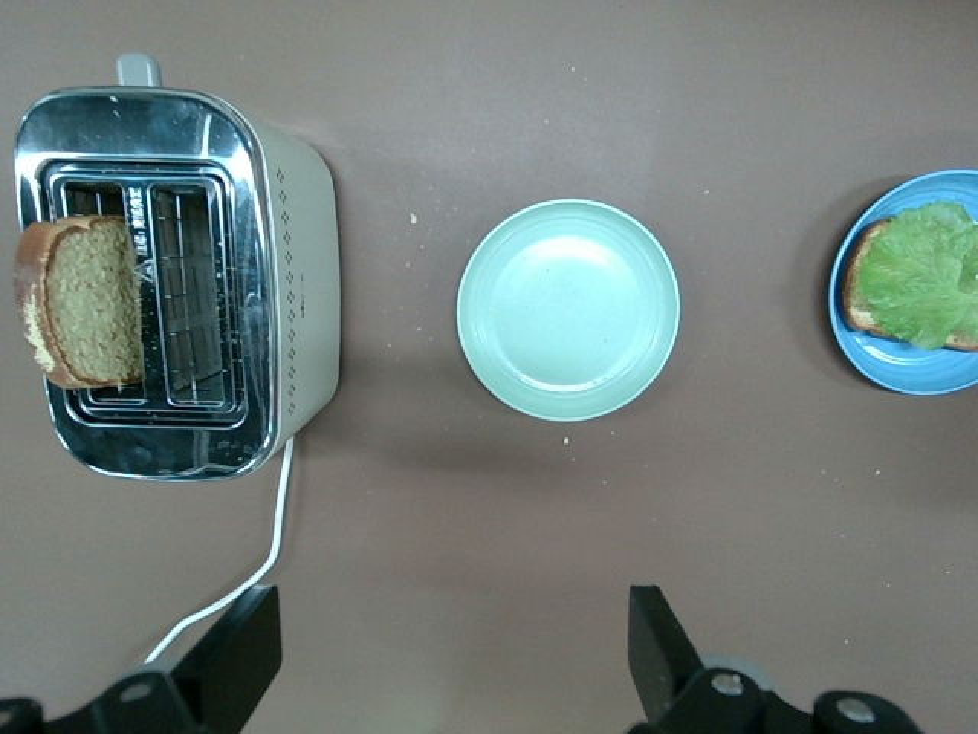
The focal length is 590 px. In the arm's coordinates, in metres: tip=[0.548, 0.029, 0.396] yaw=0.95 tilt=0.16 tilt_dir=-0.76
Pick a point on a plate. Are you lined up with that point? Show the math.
Plate: pixel (569, 291)
Going straight down, the gripper lands at: (492, 337)
Gap right in the image ≈ 0.071 m
Gap up in the image ≈ 0.041 m
Image right, in the arm's axes = (cos(yaw), sin(yaw)) = (cos(0.95), sin(0.95)) = (0.582, 0.813)
Image up, in the arm's axes = (-sin(yaw), cos(yaw)) = (-0.813, 0.582)
Move = gap right · image right + gap up · image up = 0.071 · (0.582, 0.813) + 0.041 · (-0.813, 0.582) = (0.008, 0.082) m
Target = tip + move = (0.548, 0.029) + (0.008, 0.082) = (0.556, 0.111) m
Distance to move = √(0.008² + 0.082²) = 0.082 m
Lined up (within 0.02 m)? 0.082 ≥ 0.02, so no
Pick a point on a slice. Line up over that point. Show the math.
Slice: pixel (77, 286)
Going straight down, the gripper lands at: (492, 337)
Gap right in the image ≈ -0.239 m
Gap up in the image ≈ 0.070 m
Image right, in the arm's axes = (cos(yaw), sin(yaw)) = (cos(0.95), sin(0.95)) = (0.582, 0.813)
Image up, in the arm's axes = (-sin(yaw), cos(yaw)) = (-0.813, 0.582)
Move = gap right · image right + gap up · image up = -0.239 · (0.582, 0.813) + 0.070 · (-0.813, 0.582) = (-0.196, -0.154) m
Target = tip + move = (0.548, 0.029) + (-0.196, -0.154) = (0.352, -0.125) m
Distance to move = √((-0.196)² + (-0.154)²) = 0.249 m
Lined up to begin with (within 0.02 m)? 0.249 ≥ 0.02, so no
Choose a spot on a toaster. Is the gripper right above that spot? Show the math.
Toaster: pixel (225, 202)
Going straight down, the gripper lands at: (492, 337)
Gap right in the image ≈ -0.156 m
Gap up in the image ≈ 0.117 m
Image right, in the arm's axes = (cos(yaw), sin(yaw)) = (cos(0.95), sin(0.95)) = (0.582, 0.813)
Image up, in the arm's axes = (-sin(yaw), cos(yaw)) = (-0.813, 0.582)
Move = gap right · image right + gap up · image up = -0.156 · (0.582, 0.813) + 0.117 · (-0.813, 0.582) = (-0.186, -0.059) m
Target = tip + move = (0.548, 0.029) + (-0.186, -0.059) = (0.362, -0.030) m
Distance to move = √((-0.186)² + (-0.059)²) = 0.195 m
Lined up (within 0.02 m)? 0.195 ≥ 0.02, so no
